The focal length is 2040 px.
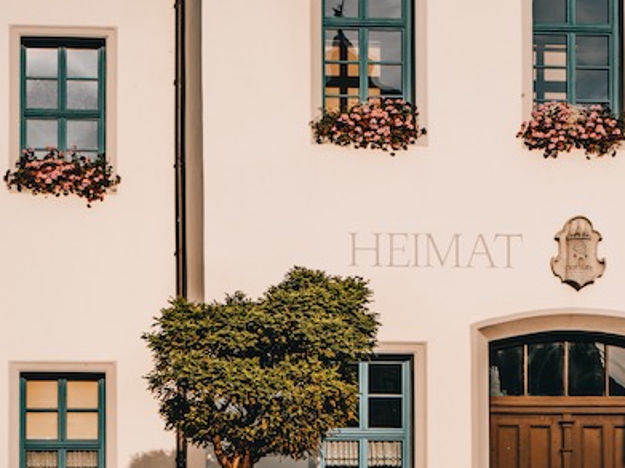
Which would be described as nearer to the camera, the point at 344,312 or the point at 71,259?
the point at 344,312

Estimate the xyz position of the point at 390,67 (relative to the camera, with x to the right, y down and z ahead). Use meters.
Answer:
(0.74, -1.57, 19.29)

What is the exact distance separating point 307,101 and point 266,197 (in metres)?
0.97

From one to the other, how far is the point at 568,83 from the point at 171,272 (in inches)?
168

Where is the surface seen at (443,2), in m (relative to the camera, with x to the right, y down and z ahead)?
(1.22, -2.17, 19.07)

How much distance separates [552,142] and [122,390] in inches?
189

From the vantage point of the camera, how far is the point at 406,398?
62.5 feet

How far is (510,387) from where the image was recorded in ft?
64.1

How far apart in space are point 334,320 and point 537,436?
11.7ft

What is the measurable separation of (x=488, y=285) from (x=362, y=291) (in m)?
2.24

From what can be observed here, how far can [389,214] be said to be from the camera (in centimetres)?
1895

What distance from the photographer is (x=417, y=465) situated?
62.0 ft

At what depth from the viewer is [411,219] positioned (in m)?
19.0

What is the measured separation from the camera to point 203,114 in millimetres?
18961

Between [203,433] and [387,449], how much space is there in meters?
2.92

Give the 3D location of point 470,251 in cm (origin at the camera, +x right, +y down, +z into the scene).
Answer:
(147, 16, 1899)

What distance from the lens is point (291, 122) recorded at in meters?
19.0

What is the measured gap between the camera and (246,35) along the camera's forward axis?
19.0m

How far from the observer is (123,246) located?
65.6 ft
